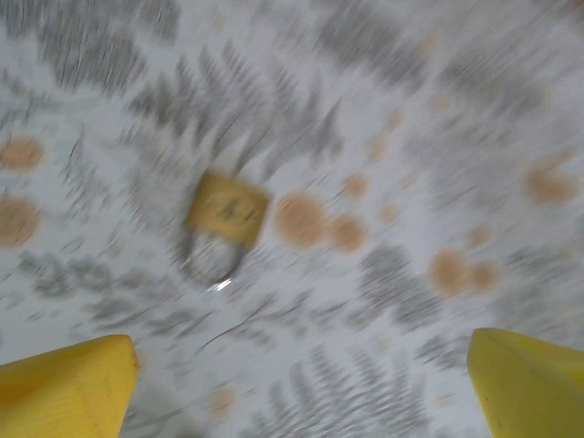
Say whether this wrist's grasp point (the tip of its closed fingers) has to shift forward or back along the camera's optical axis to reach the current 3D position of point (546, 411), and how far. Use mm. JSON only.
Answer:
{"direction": "back", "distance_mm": 27}

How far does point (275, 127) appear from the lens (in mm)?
267

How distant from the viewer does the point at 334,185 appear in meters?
0.28

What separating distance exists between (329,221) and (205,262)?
0.10 m

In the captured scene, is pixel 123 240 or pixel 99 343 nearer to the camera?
pixel 99 343

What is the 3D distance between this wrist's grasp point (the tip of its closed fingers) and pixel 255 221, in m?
0.15

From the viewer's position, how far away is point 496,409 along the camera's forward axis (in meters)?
0.08

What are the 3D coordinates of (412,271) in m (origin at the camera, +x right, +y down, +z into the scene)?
(0.098, 0.043, 0.296)

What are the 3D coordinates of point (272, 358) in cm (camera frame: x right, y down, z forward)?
(-1.5, 9.3, 23.7)

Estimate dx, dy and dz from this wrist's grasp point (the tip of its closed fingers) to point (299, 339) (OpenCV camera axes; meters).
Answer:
(0.001, 0.049, 0.154)

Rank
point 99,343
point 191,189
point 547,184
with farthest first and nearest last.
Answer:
1. point 547,184
2. point 191,189
3. point 99,343

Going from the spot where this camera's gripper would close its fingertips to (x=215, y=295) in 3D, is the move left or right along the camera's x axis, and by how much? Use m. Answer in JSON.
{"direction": "left", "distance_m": 0.053}

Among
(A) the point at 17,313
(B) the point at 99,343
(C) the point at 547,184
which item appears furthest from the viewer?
(C) the point at 547,184

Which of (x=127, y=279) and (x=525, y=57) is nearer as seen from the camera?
(x=127, y=279)

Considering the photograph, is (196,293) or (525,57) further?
(525,57)

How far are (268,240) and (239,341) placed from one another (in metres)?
0.07

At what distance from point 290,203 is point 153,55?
13.8cm

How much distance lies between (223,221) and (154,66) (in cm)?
11.7

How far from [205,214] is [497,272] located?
27.9 cm

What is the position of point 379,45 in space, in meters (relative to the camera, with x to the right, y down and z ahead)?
(0.077, -0.160, 0.323)

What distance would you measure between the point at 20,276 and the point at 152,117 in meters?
0.12

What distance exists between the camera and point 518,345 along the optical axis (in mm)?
79

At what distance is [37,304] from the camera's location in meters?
0.19

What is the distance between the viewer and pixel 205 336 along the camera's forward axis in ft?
0.73

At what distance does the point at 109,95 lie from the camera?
0.734 feet

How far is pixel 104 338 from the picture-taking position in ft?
0.28

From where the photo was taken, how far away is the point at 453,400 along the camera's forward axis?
0.29 metres
